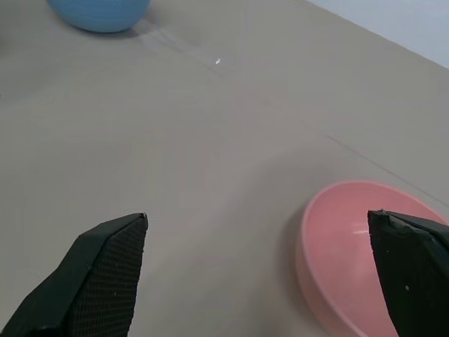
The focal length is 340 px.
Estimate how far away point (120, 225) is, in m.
0.084
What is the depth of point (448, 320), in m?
0.064
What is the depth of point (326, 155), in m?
0.348
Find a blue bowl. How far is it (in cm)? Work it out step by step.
Location: (69, 2)
Edges: (51, 7), (146, 7)
Size in the image = 146 − 51 = 95 px
Physical size ≈ 10.1 cm
Distance from the camera = focal length × physical size ÷ size in the image = 340 × 10.1 ÷ 95 = 36.1 cm
